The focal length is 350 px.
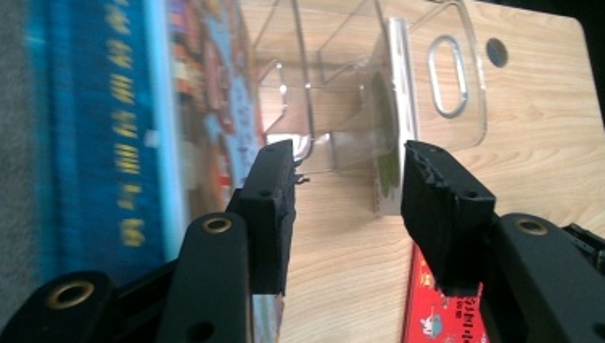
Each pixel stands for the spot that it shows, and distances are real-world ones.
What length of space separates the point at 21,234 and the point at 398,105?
35.94 inches

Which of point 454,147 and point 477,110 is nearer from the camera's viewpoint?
point 477,110

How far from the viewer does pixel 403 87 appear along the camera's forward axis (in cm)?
29.2

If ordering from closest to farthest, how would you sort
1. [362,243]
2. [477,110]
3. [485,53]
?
[477,110], [362,243], [485,53]

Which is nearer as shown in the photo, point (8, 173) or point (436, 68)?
point (436, 68)

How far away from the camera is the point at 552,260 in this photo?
0.196ft

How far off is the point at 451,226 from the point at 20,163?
102.4 cm

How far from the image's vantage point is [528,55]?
1.864ft

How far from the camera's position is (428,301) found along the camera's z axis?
41.4cm

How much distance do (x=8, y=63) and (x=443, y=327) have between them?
1072 mm

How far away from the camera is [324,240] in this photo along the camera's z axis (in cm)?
38.7

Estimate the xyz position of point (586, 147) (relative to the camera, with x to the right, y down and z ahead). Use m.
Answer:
(0.502, -0.043, 0.593)

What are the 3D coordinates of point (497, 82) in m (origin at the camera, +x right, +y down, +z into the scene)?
(0.306, -0.138, 0.529)

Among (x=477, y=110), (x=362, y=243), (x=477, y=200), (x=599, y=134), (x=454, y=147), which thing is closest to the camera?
(x=477, y=200)

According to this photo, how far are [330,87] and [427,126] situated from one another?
12.4 centimetres

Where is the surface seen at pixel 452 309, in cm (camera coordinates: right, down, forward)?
(18.5, 17.0, 42.5)

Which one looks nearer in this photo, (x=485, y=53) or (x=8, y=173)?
(x=485, y=53)

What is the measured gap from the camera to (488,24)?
0.541 metres

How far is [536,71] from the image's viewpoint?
57.1 centimetres

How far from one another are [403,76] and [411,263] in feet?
0.782

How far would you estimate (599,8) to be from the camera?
1173 mm

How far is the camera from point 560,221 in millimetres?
542

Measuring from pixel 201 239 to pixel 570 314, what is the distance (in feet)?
0.201
